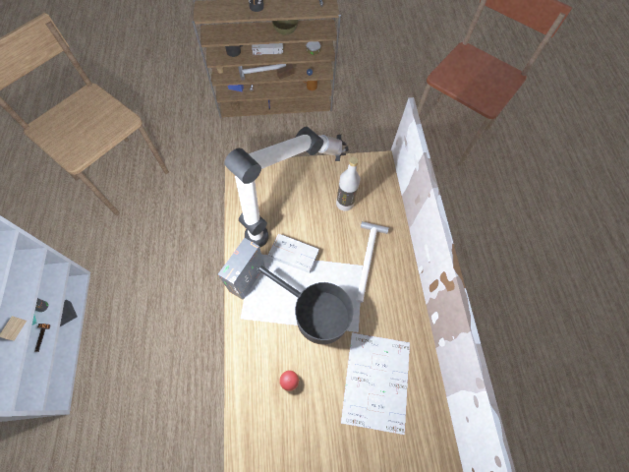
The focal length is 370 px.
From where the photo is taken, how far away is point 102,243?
212.3 cm

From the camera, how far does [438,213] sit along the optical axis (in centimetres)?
122.2

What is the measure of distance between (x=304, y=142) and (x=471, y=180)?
4.884 feet

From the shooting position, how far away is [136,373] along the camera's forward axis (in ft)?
6.048

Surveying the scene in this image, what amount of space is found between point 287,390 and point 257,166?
2.410 feet

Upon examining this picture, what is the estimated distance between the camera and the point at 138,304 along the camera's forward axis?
1.985 meters

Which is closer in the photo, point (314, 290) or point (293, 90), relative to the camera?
point (314, 290)

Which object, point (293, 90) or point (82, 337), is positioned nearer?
point (82, 337)

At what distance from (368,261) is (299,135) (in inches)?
21.17

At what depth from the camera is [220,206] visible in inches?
88.16

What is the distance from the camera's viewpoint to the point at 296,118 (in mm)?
2535

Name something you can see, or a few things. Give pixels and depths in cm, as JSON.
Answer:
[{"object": "hammer", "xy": [369, 256], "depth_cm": 145.4}, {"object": "box", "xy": [294, 253], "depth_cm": 143.9}]

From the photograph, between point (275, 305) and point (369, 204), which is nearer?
point (275, 305)

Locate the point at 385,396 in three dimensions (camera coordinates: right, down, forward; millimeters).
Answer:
(242, 546, 1271)

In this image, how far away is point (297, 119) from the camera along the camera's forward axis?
8.307 feet

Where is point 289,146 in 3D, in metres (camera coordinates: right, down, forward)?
(-0.082, -0.294, 1.221)

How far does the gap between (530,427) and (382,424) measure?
1.021 metres

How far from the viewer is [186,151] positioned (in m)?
2.398
